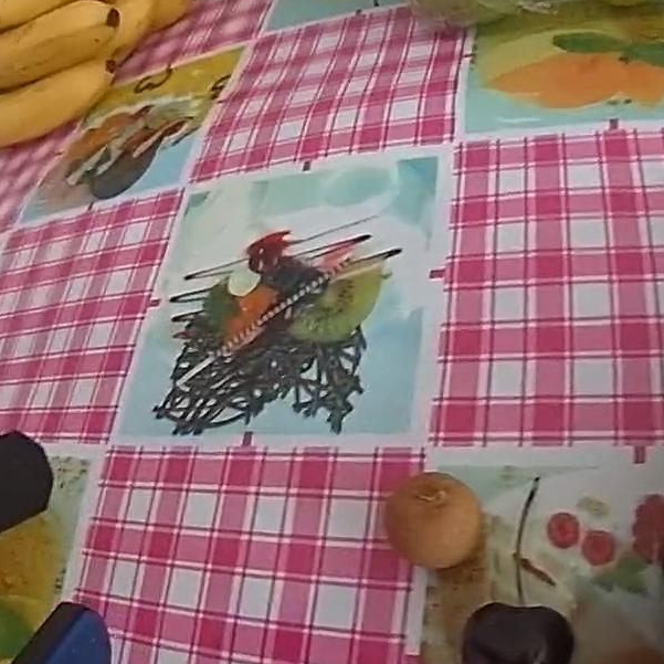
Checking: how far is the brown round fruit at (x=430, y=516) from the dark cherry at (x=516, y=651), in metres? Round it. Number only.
0.04

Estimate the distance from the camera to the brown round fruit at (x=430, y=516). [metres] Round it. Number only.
0.17

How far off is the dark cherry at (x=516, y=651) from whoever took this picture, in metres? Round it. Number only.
0.15

